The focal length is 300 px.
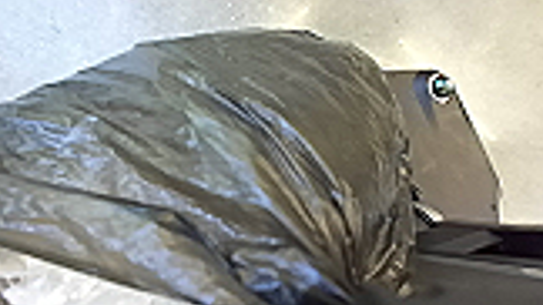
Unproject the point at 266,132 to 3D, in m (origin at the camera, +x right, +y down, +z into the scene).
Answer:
(-0.002, -0.009, 0.141)

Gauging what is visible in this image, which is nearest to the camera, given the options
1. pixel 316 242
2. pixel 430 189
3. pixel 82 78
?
pixel 316 242

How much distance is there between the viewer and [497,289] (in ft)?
0.639

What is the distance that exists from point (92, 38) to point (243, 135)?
0.716m

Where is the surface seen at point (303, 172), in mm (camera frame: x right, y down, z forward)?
(14, 9, 132)

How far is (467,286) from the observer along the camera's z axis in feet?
0.671

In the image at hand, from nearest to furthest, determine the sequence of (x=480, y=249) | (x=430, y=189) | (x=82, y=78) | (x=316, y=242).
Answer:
(x=316, y=242) < (x=82, y=78) < (x=480, y=249) < (x=430, y=189)

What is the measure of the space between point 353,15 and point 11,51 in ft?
2.605

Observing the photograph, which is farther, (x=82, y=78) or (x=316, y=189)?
(x=82, y=78)

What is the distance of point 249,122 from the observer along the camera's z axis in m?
0.144

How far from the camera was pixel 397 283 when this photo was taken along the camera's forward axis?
5.69 inches

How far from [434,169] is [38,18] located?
0.866 m

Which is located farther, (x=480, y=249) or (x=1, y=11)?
(x=1, y=11)

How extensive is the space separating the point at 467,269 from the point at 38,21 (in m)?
0.865

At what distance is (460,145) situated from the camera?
0.573m

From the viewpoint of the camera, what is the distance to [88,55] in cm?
69.0

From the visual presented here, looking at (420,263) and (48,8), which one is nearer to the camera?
(420,263)

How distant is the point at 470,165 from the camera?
1.858 feet

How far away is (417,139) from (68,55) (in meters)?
0.750

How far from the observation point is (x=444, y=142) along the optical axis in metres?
0.564

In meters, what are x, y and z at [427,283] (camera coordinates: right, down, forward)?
(0.107, 0.090, 0.208)

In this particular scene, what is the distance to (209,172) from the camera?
0.437 ft

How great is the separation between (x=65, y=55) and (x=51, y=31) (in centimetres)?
5.5
